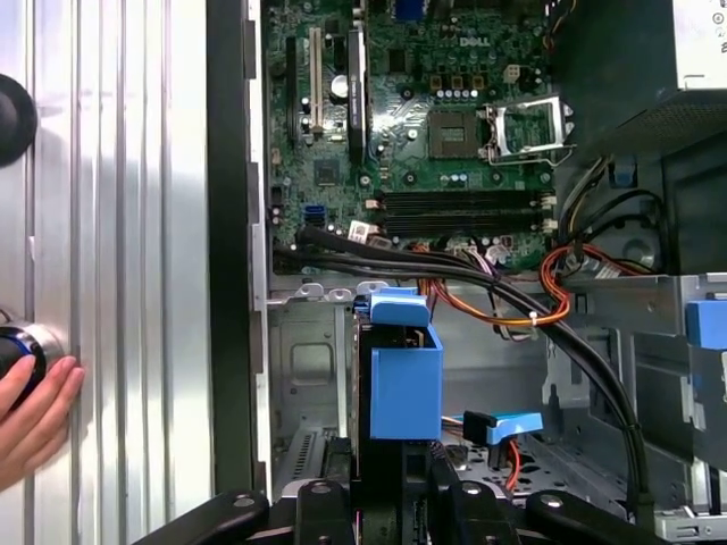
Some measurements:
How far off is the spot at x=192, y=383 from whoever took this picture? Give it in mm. 388 mm
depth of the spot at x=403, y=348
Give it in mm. 131 mm
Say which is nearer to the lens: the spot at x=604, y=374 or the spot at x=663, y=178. the spot at x=604, y=374
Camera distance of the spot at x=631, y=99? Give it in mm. 293 mm
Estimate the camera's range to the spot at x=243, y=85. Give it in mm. 227 mm
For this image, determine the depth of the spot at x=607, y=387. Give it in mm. 275 mm
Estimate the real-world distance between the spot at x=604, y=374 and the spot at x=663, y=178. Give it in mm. 228 mm
